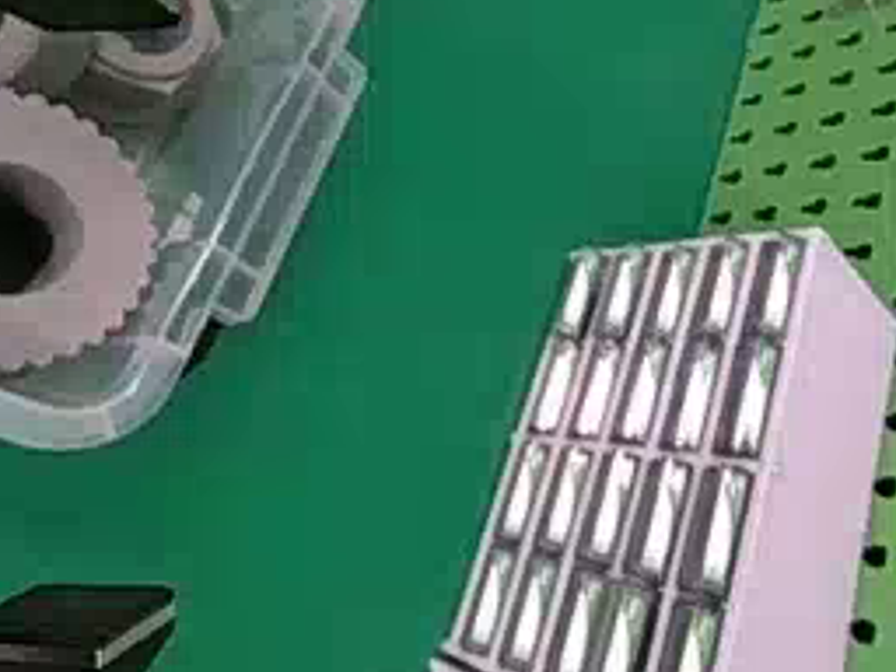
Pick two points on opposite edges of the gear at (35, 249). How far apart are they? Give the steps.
True size: about 10.0 cm
Edge pixels: (35, 99), (35, 362)
Size in pixels = 362 - 99 = 263 px
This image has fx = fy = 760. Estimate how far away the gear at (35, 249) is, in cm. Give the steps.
Depth = focal length * true size / size in pixels = 760 * 10.0 / 263 = 28.9 cm
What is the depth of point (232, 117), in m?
0.355
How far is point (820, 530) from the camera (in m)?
0.483
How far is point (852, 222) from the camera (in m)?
0.656
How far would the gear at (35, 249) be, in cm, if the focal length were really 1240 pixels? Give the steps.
Depth = focal length * true size / size in pixels = 1240 * 10.0 / 263 = 47.1 cm
